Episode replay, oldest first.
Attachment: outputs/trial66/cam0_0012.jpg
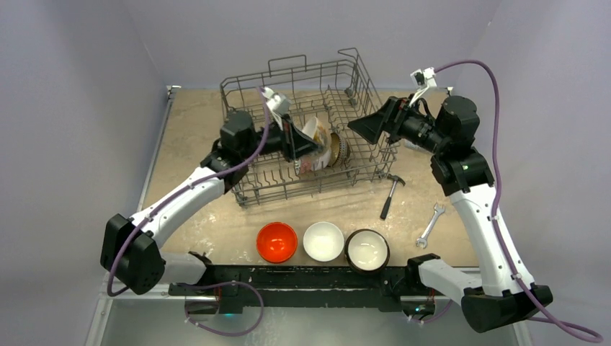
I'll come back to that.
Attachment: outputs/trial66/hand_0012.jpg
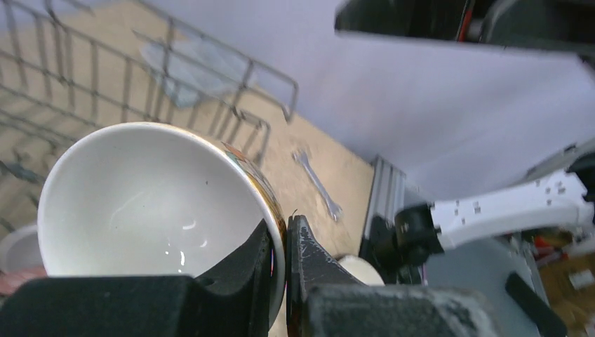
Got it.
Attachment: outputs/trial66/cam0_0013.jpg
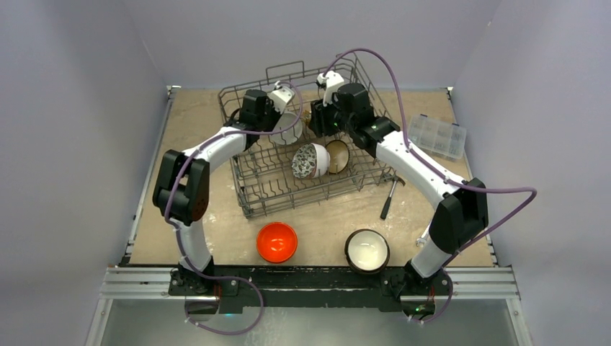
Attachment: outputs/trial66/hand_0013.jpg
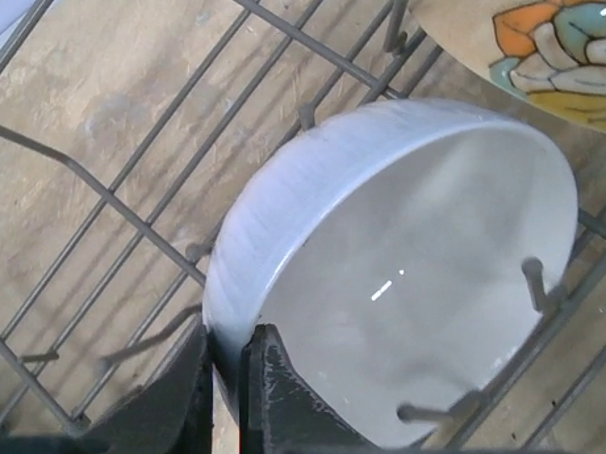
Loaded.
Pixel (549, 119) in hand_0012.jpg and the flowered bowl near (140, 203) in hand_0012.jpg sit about 29.6 inches from each other.
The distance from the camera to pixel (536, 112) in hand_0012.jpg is 23.9 inches.
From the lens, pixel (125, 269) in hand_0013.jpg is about 11.2 inches away.
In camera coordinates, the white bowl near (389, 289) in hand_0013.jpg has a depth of 7.7 inches.
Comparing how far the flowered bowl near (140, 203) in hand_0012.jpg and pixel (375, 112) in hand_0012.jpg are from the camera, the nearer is the flowered bowl near (140, 203) in hand_0012.jpg.
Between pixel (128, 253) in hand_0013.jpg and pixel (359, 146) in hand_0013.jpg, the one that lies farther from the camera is pixel (128, 253) in hand_0013.jpg.
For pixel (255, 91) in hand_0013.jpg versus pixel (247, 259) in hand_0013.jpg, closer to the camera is pixel (247, 259) in hand_0013.jpg.
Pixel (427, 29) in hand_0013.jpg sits 6.3 inches from the camera.
